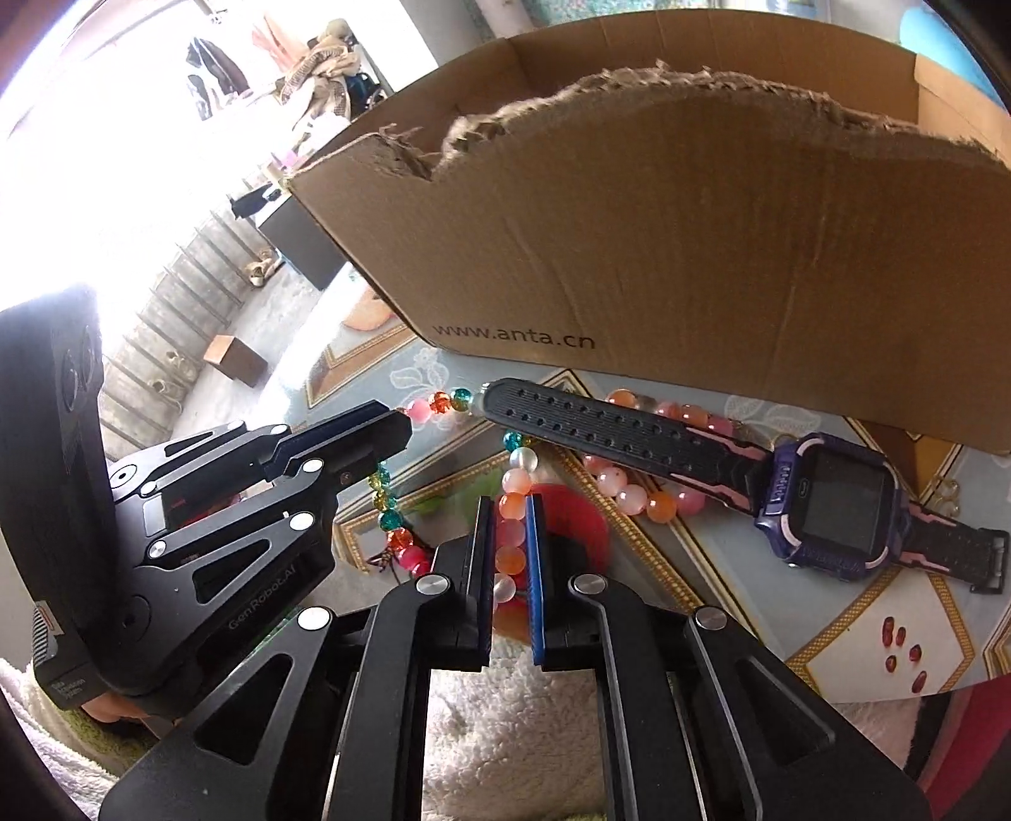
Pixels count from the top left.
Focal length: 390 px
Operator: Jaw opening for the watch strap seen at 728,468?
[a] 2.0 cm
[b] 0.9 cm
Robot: a
